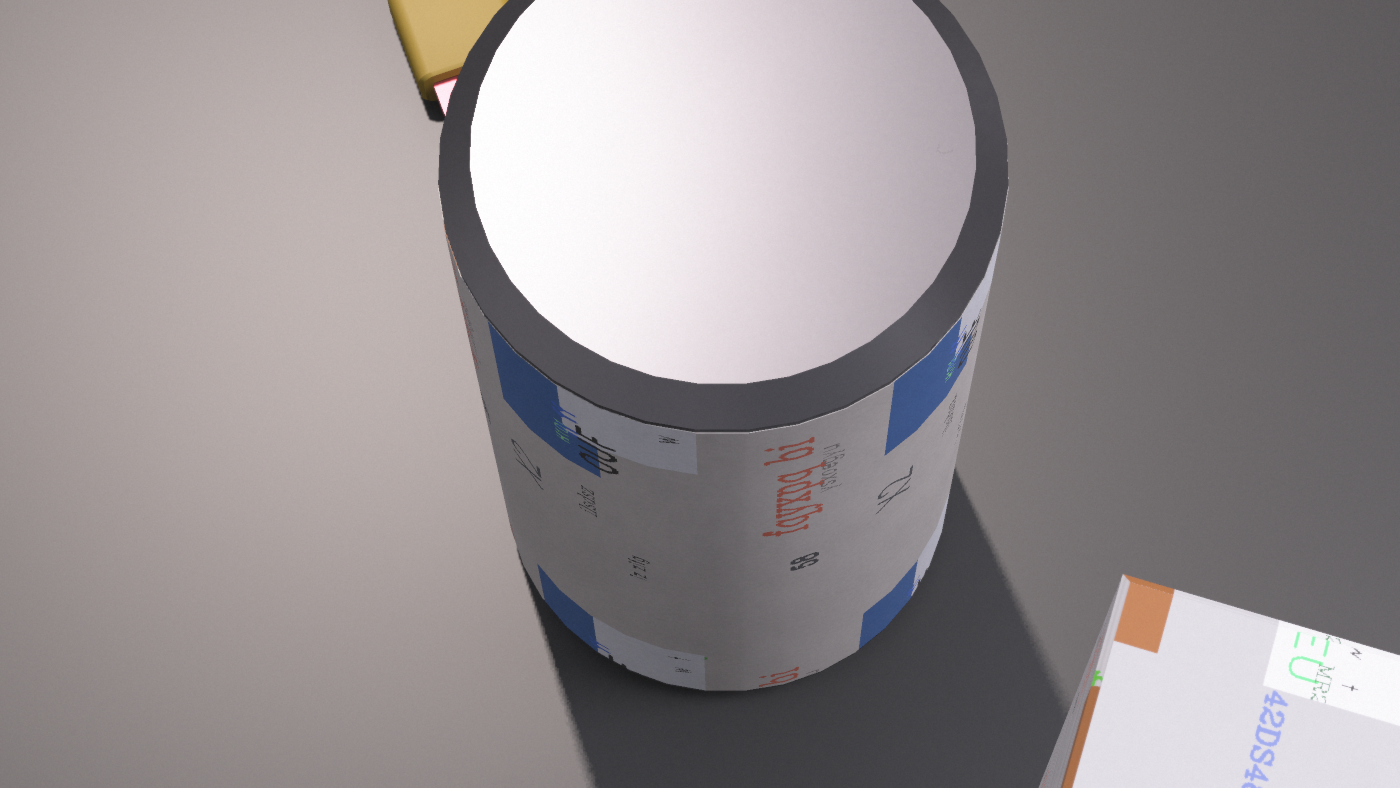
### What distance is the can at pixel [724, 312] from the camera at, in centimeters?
about 35.1 cm

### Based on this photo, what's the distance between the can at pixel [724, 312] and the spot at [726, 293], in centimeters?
about 0.2 cm

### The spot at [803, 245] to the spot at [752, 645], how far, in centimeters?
about 9.6 cm

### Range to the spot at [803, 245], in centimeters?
about 35.3 cm

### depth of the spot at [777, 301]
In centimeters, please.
about 35.1 cm

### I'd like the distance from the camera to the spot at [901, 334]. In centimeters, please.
about 35.1 cm

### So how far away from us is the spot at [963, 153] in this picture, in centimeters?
about 35.7 cm

